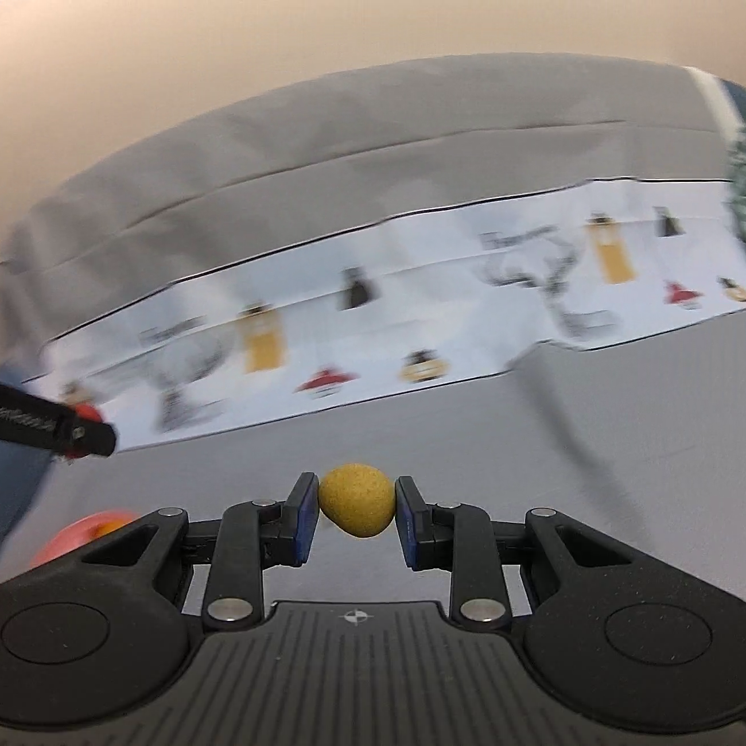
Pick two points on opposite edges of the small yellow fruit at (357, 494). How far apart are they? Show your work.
Physical size ≈ 2.4 cm
Edges: (357, 463), (357, 537)
Apparent size = 537 - 463 = 74 px
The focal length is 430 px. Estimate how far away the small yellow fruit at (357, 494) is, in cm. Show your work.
Distance from the camera = focal length * physical size / apparent size = 430 * 2.4 / 74 = 13.9 cm
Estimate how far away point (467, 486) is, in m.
0.37
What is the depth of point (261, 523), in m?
0.10
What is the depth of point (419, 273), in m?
0.65
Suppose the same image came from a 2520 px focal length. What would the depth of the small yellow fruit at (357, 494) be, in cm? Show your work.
Distance from the camera = focal length * physical size / apparent size = 2520 * 2.4 / 74 = 81.7 cm
